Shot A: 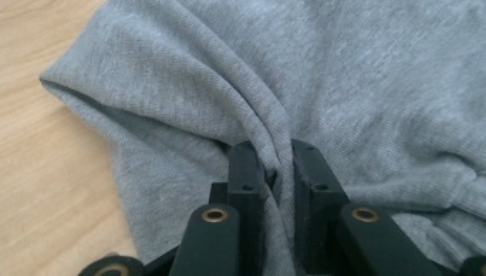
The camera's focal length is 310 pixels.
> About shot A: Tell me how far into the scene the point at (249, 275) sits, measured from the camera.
7.6 cm.
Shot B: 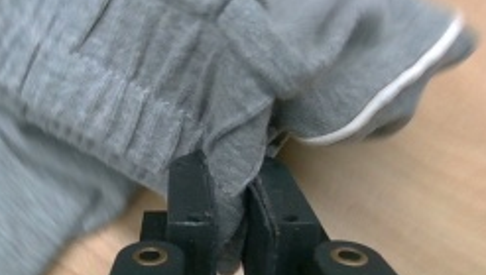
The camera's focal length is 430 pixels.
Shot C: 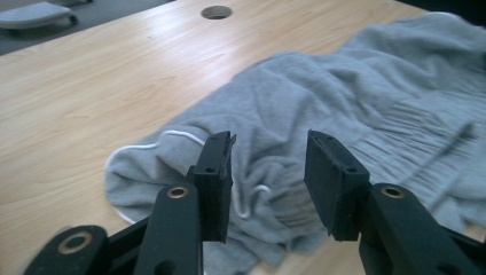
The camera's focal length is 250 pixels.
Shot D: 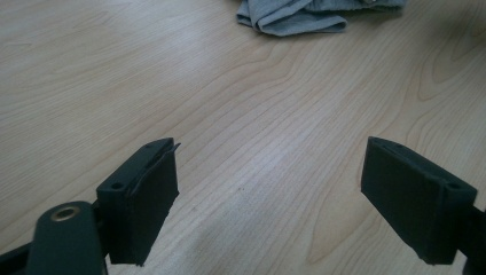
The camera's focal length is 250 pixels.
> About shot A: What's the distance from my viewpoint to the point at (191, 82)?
9.9 cm.
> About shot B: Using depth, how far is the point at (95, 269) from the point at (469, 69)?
16.5 cm.
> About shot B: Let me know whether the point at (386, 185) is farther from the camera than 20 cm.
No.
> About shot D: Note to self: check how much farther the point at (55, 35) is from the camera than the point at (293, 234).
9.1 cm.
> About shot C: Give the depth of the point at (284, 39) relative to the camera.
33.5 cm.
